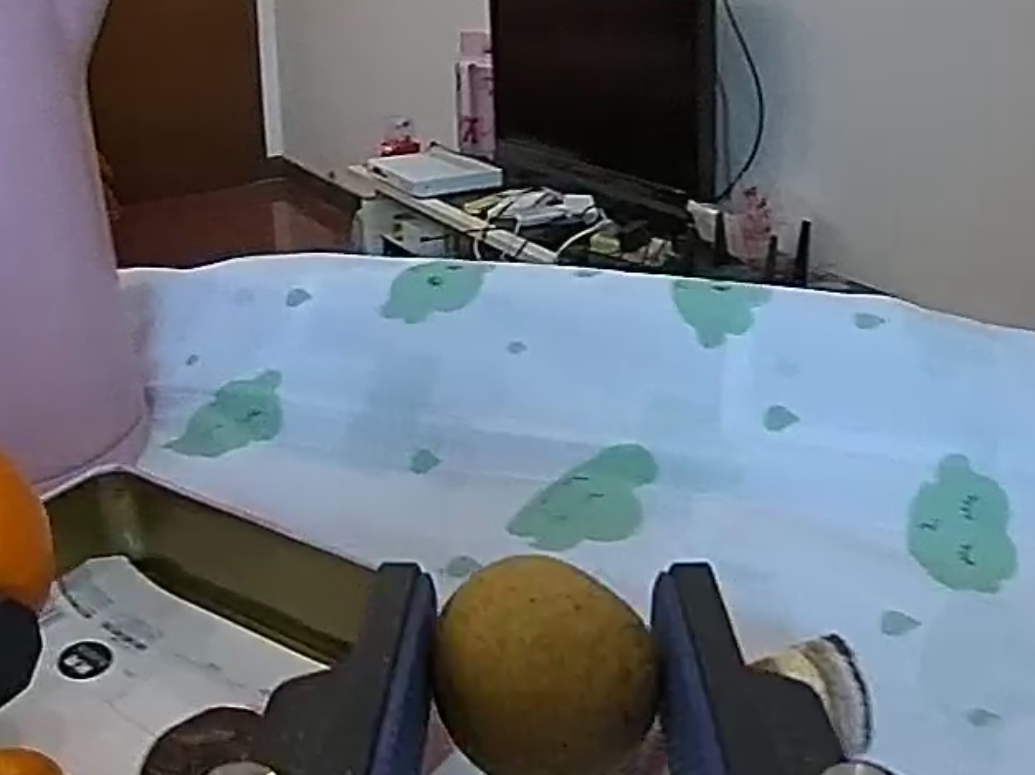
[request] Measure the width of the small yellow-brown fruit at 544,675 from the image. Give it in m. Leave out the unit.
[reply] 0.03
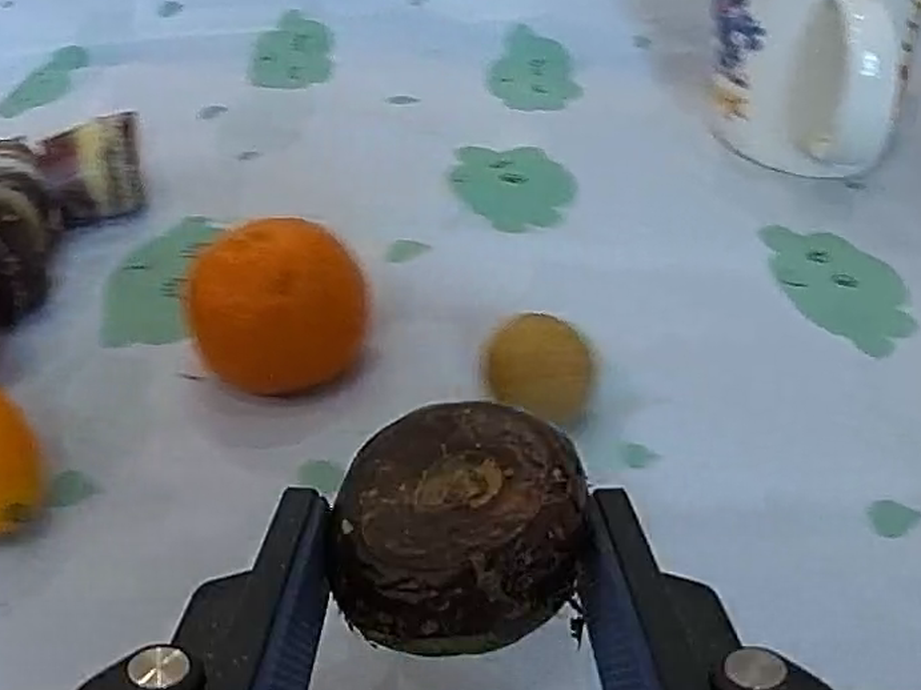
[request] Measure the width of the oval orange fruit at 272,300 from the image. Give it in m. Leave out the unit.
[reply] 0.04
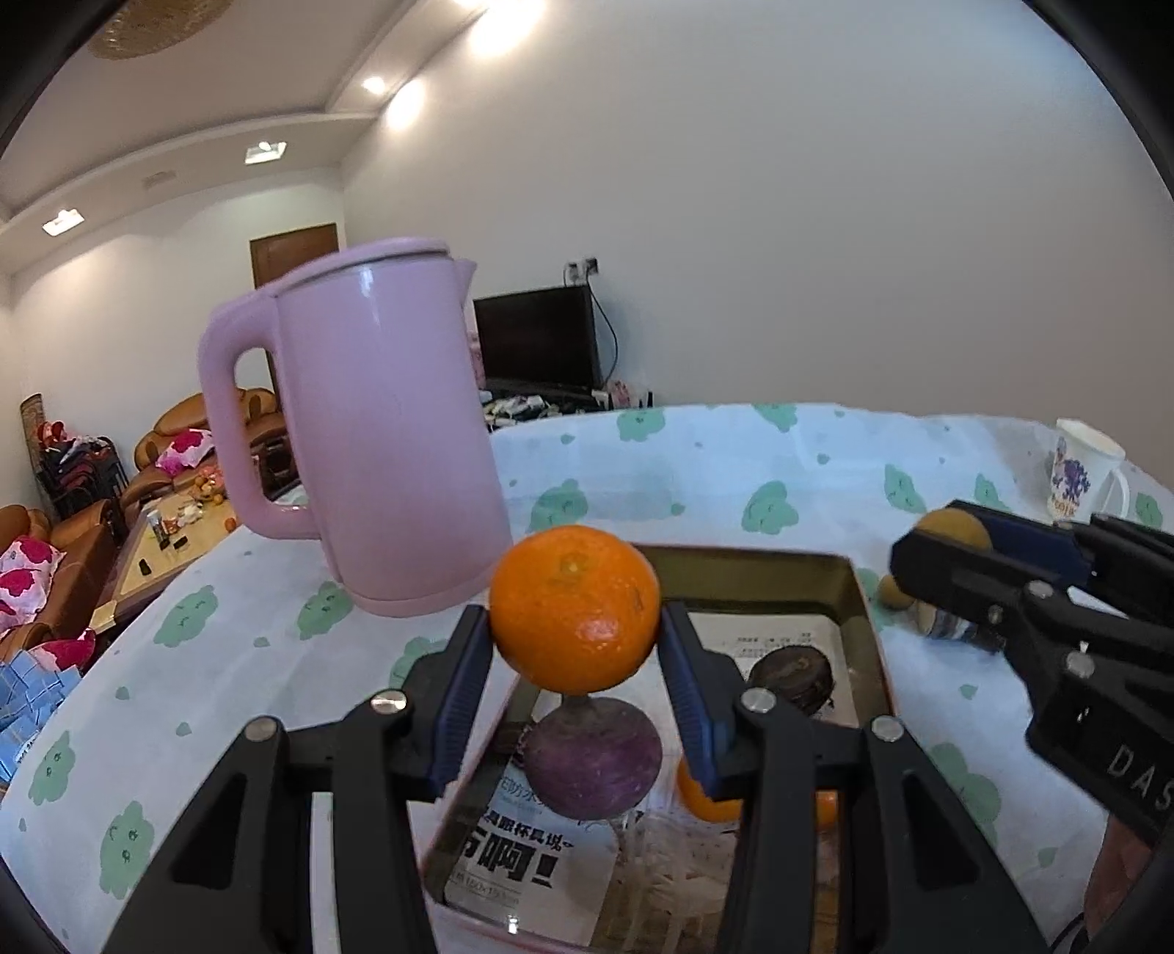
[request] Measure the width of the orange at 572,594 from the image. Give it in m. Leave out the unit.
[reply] 0.04
